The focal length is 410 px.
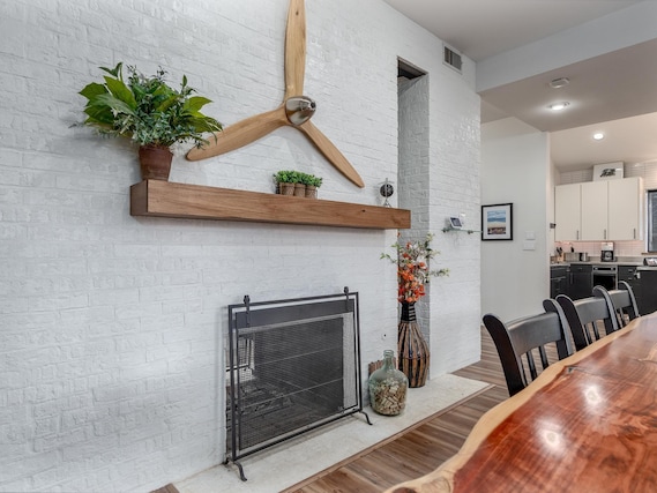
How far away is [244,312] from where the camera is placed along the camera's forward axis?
2.11m

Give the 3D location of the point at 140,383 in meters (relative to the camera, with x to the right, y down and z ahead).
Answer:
(-0.85, 0.62, 1.82)

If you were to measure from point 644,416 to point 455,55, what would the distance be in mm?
3535

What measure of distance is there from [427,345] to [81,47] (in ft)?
9.86

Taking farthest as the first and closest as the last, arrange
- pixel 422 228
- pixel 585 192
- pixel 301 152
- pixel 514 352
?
pixel 585 192 > pixel 422 228 > pixel 301 152 > pixel 514 352

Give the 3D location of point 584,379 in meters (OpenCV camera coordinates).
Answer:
(0.72, 0.37, 1.16)

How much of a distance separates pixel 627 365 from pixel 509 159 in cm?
463

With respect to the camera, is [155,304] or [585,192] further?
[585,192]

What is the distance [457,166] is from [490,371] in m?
1.87

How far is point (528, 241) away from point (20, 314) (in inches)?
205

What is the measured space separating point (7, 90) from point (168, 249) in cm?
85

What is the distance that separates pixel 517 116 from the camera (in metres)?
4.58

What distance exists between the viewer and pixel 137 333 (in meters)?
1.81

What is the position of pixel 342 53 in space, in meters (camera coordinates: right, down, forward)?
(0.09, -1.30, 2.75)

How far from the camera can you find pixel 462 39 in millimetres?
3568

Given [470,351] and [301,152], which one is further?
[470,351]

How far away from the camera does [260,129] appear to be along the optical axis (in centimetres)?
221

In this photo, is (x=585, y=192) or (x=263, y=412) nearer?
(x=263, y=412)

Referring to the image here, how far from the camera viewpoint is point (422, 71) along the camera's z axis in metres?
3.43

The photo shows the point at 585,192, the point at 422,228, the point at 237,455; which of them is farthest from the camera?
the point at 585,192

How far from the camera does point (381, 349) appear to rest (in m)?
2.98

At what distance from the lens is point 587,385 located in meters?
1.11

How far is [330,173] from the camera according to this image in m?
2.66
